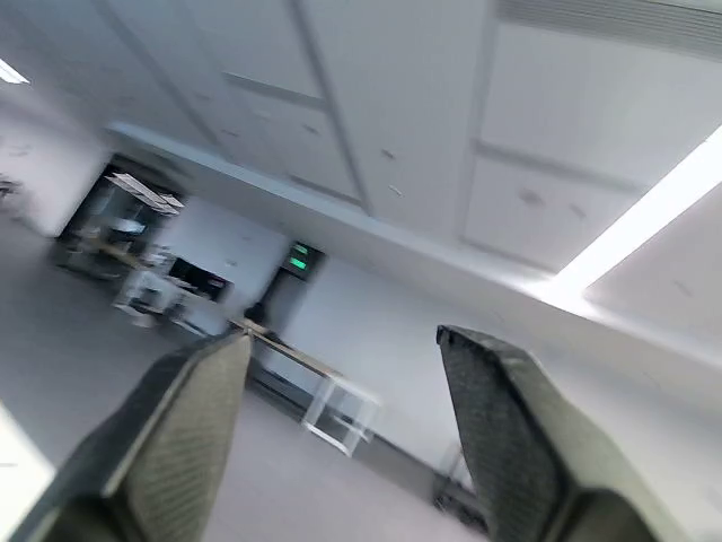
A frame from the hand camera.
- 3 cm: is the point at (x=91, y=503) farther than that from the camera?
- yes
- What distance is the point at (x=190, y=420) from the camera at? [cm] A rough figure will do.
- 7 cm
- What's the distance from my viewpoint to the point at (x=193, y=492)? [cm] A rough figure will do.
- 7 cm
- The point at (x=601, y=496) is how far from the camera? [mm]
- 50 mm
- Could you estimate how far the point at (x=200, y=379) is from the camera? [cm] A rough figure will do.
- 7 cm
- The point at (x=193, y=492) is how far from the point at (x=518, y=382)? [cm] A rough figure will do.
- 7 cm
